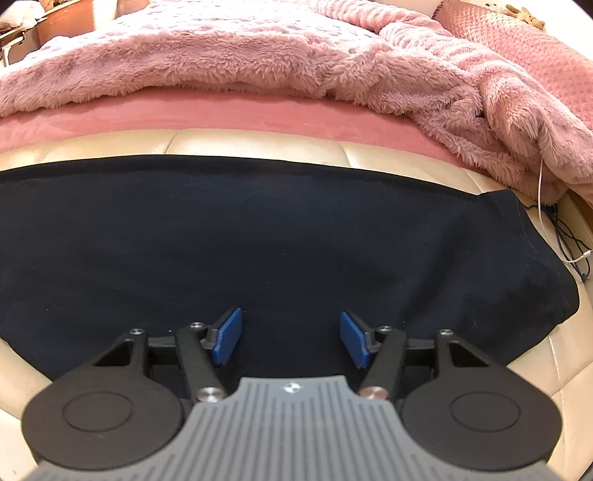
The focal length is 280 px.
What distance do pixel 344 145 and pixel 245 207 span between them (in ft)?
0.56

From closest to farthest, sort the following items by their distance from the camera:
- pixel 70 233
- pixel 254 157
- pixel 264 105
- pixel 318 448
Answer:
pixel 318 448 < pixel 70 233 < pixel 254 157 < pixel 264 105

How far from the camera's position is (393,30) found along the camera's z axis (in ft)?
2.34

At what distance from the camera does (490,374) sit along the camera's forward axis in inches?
2.15

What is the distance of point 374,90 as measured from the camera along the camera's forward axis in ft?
1.14

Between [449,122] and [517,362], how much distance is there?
338 millimetres

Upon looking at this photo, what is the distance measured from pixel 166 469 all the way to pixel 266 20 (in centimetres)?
89.4

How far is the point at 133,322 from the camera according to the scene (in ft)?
0.45

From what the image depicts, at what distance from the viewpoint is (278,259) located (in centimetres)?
18.0

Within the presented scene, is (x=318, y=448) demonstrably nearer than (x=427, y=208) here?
Yes

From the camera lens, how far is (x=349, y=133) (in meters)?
0.33

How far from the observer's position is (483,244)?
21.6 centimetres

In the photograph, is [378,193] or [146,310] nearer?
[146,310]

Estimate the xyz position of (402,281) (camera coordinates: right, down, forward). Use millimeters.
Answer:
(71, 21, 173)

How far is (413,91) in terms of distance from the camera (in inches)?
13.43

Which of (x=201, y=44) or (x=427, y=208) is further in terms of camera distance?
(x=201, y=44)

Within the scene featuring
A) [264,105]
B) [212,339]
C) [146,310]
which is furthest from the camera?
[264,105]

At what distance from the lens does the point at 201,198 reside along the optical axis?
0.680ft

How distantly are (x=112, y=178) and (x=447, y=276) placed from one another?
0.30 meters

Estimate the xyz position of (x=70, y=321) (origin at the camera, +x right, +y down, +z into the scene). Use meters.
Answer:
(-0.141, 0.045, 0.128)

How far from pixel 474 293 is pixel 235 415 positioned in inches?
7.83

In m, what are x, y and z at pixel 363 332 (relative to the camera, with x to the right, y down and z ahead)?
(0.027, 0.032, 0.102)
